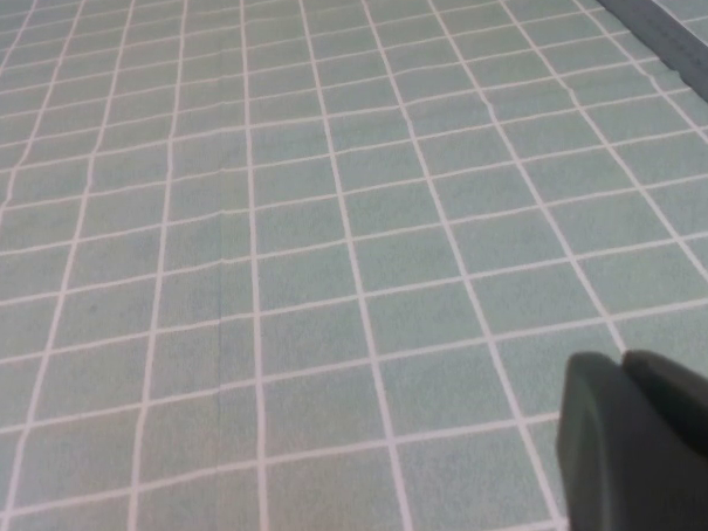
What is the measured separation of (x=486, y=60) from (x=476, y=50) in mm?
15

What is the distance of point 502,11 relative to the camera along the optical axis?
0.514 meters

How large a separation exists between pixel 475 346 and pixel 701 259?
0.109 metres

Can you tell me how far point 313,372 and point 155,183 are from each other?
177 millimetres

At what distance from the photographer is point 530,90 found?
1.411ft

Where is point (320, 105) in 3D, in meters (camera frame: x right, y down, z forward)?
(-0.022, -0.101, 0.446)

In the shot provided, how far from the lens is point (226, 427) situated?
273 mm

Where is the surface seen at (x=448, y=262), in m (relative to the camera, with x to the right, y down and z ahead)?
(0.044, -0.001, 0.328)

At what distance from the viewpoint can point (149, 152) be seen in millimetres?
429

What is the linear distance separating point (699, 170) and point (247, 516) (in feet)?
0.889

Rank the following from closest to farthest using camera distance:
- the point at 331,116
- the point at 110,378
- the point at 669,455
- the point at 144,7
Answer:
the point at 669,455
the point at 110,378
the point at 331,116
the point at 144,7

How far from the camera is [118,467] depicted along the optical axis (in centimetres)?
26.5

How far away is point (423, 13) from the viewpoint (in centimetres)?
52.7

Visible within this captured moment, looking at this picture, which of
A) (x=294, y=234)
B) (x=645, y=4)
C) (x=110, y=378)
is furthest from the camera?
(x=645, y=4)

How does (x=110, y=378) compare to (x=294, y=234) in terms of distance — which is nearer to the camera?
(x=110, y=378)

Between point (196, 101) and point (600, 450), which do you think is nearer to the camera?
point (600, 450)

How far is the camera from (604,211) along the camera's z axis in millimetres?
341

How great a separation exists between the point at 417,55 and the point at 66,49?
282 millimetres

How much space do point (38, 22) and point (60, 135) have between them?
0.210 m

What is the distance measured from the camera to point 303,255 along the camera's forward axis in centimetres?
34.3

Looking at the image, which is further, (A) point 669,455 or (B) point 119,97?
(B) point 119,97

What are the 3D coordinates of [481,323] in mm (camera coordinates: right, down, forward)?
(54, 24, 298)

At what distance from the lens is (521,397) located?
0.268m
